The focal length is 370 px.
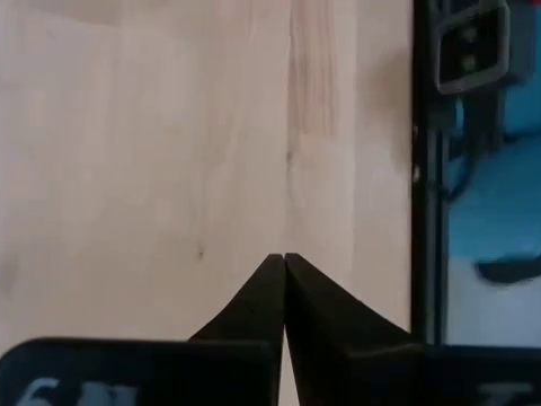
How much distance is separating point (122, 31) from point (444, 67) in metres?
0.195

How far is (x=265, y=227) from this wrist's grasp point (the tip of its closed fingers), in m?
0.096

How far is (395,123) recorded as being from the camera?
0.812 ft

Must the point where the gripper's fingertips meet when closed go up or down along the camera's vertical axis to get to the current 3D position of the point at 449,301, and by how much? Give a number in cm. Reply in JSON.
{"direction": "down", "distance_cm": 4.7}

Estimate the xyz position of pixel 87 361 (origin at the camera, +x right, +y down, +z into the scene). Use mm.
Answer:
(-18, 15, 34)

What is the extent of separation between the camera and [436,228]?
0.254m

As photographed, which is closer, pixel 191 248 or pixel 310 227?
pixel 191 248

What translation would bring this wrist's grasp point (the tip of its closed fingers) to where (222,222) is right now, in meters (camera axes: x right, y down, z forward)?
(-0.029, -0.009, 0.086)

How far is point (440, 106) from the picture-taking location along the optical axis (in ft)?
0.822

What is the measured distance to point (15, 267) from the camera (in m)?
0.155

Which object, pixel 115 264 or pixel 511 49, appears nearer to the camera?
pixel 115 264

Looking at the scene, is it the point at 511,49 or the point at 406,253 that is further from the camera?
the point at 406,253

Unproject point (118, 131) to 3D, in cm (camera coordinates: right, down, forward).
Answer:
(-7.6, -3.6, 17.8)

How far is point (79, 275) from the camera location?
0.166 meters

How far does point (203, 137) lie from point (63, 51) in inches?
3.09

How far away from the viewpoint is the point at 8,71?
16.0 cm

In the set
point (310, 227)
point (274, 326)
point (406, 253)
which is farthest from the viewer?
point (406, 253)

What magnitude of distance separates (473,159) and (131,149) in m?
0.223

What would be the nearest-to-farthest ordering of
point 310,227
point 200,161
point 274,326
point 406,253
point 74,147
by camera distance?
1. point 274,326
2. point 74,147
3. point 200,161
4. point 310,227
5. point 406,253

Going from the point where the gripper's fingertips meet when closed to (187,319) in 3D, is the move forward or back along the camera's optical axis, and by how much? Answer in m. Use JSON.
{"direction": "forward", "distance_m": 0.075}

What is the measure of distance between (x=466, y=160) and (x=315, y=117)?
116 millimetres

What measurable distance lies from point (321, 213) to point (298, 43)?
104 millimetres

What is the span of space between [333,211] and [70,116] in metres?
0.152

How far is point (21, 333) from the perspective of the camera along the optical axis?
0.155 metres

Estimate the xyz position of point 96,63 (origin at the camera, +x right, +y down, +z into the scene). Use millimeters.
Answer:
(-87, -69, 176)

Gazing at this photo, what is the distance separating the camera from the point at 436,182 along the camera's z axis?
254mm

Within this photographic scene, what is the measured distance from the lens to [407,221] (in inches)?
9.68
